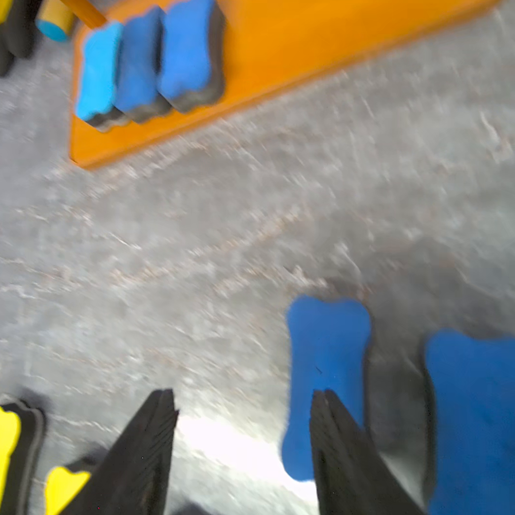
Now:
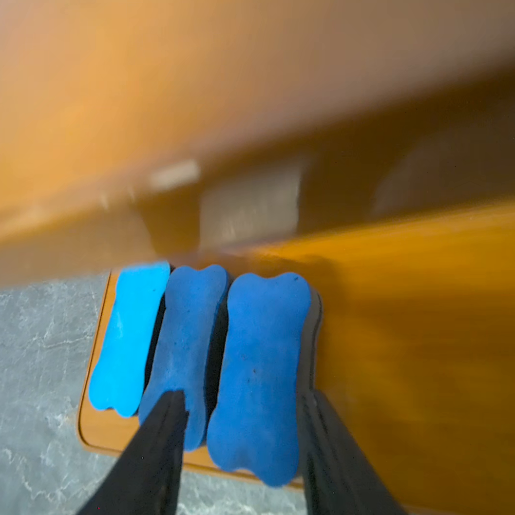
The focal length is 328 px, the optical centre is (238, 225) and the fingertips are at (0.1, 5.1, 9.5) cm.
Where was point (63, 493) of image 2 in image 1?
[69, 206]
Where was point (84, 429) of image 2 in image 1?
[77, 156]
